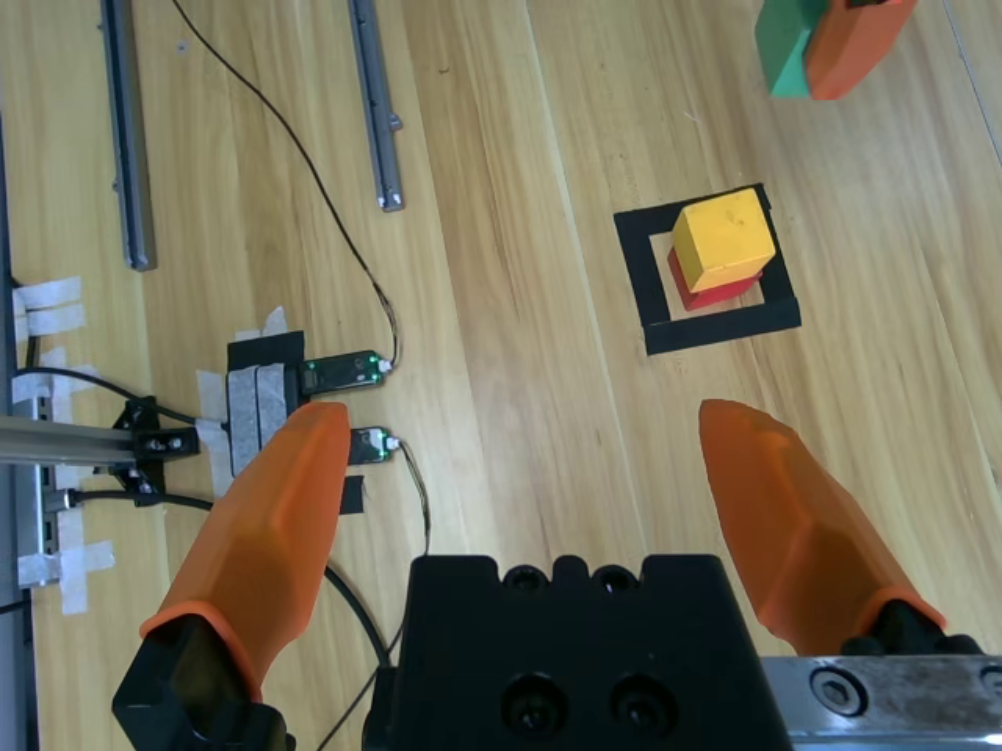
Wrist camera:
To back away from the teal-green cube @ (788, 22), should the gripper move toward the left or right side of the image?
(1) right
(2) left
(2) left
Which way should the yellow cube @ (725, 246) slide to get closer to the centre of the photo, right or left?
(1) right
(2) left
(2) left
